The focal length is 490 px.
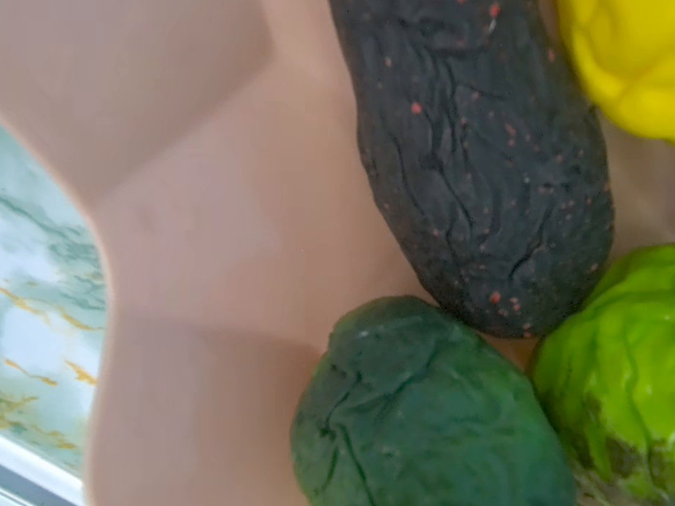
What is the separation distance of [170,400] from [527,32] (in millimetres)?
97

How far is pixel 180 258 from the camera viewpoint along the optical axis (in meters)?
0.11

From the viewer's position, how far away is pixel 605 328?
0.09 m

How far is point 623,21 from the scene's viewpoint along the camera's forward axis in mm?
74

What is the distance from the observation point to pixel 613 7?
0.07m

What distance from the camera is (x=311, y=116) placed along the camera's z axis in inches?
4.93

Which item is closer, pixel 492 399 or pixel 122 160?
pixel 492 399

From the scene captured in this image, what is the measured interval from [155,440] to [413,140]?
0.249ft

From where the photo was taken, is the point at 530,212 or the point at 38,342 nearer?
the point at 530,212

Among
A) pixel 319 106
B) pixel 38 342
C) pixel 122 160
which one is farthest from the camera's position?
pixel 38 342

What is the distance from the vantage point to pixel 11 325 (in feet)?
0.56

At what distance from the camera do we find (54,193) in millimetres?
160

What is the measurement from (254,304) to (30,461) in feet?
0.37

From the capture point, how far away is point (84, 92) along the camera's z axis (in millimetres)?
97

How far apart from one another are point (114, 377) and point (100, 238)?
0.03 meters

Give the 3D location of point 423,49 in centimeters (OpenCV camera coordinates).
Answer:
(1.6, -3.2, 8.6)

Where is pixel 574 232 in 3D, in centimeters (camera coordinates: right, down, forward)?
(4.8, -0.4, 9.1)
